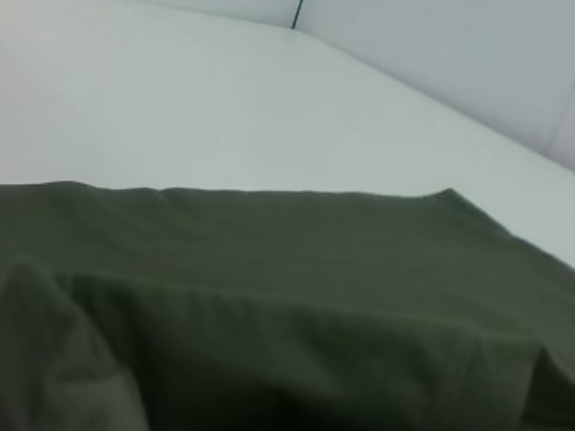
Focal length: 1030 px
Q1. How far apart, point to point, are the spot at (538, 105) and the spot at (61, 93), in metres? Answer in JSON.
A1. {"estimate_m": 0.556}

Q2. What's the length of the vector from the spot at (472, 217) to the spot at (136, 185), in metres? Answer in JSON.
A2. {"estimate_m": 0.270}

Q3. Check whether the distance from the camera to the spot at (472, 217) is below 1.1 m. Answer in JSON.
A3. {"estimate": true}

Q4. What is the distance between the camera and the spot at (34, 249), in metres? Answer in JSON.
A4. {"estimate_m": 0.469}

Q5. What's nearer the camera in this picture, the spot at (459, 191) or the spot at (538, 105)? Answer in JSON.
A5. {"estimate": "spot at (459, 191)"}

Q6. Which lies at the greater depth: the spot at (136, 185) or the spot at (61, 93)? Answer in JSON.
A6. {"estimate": "spot at (61, 93)"}

